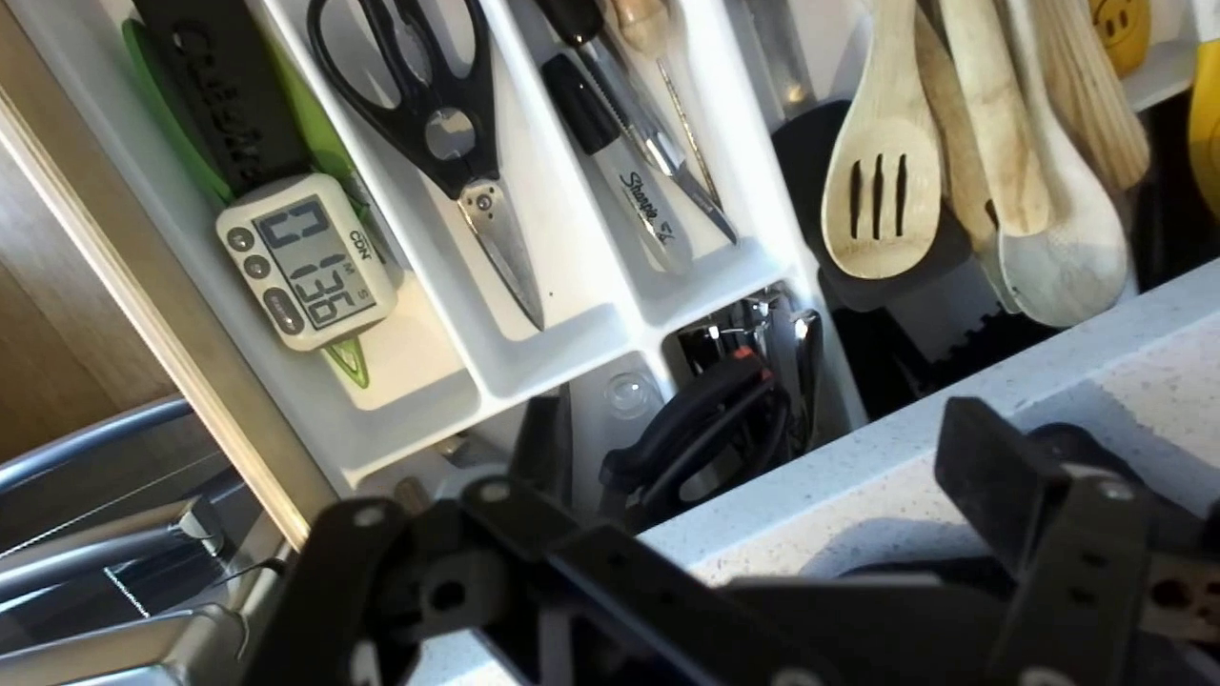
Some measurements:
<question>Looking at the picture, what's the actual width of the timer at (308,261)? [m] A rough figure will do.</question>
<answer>That'd be about 0.06 m.</answer>
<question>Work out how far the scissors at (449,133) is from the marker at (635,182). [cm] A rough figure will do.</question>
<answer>roughly 10 cm</answer>
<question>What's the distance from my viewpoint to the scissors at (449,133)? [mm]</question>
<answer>The scissors at (449,133) sits about 361 mm away.</answer>
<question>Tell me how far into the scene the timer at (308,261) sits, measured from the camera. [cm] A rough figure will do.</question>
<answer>About 36 cm.</answer>
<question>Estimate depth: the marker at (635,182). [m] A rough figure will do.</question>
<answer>Roughly 0.38 m.</answer>
